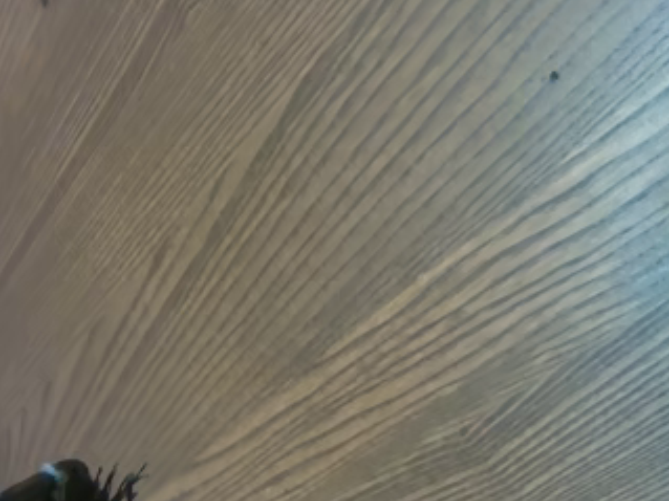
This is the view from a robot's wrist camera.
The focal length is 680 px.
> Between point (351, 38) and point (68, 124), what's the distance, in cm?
24.0
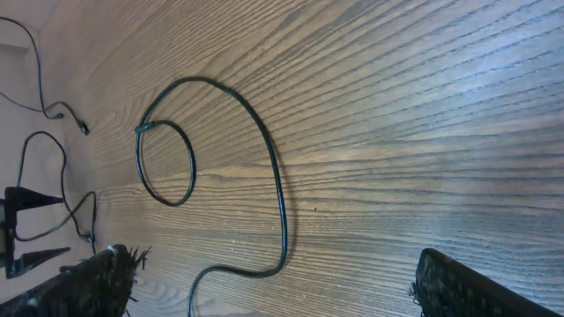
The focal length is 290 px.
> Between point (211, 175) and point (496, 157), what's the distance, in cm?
26.6
